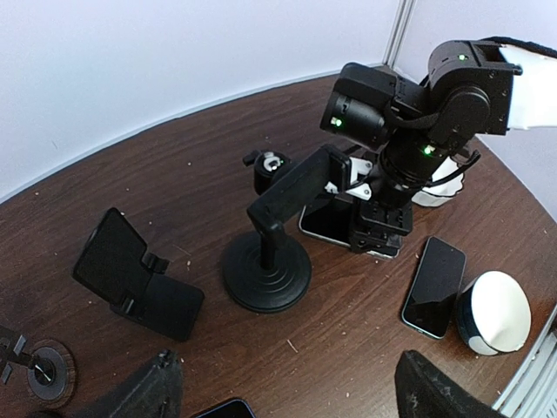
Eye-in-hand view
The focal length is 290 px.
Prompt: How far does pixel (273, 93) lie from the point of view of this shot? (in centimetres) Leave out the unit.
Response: 59.1

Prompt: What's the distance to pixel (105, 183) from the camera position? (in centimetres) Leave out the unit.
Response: 42.9

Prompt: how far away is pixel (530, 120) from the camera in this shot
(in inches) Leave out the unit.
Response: 6.5

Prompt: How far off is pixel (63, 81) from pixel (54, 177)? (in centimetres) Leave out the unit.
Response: 17.9

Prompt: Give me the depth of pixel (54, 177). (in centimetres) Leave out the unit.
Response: 42.9

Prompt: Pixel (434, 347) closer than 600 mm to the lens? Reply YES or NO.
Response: YES.

